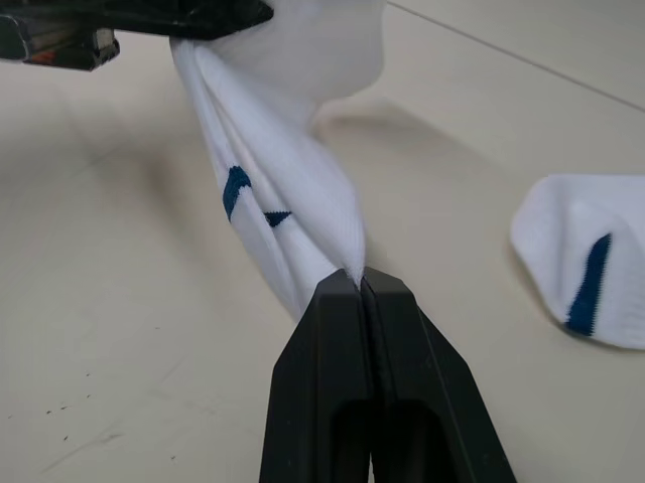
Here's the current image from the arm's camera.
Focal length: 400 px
- Which one is closer up, pixel 510,205 or pixel 194,395?
= pixel 194,395
- camera to pixel 146,235 distance pls
(Unit: cm) No need to be exact. Digits only.
= 17
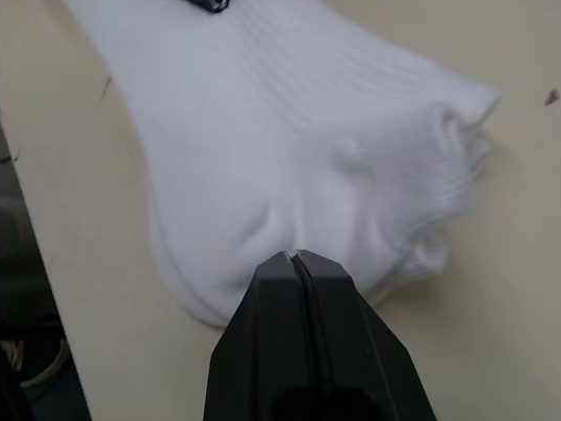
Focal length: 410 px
- Which one is closer up, pixel 367,38 or pixel 311,333?
= pixel 311,333
- camera to pixel 350,148 distance pls
(Unit: cm) No need to be exact. Digits only.
= 11
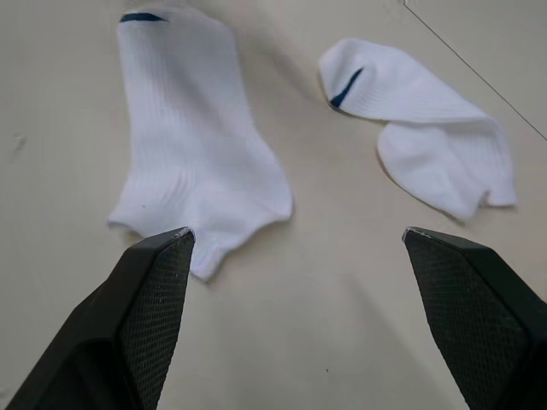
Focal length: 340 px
- Which one is closer up, pixel 197,228 or pixel 94,294?
= pixel 94,294
- camera to pixel 422,114 distance pls
(Unit: cm) No need to be exact. Digits only.
= 24
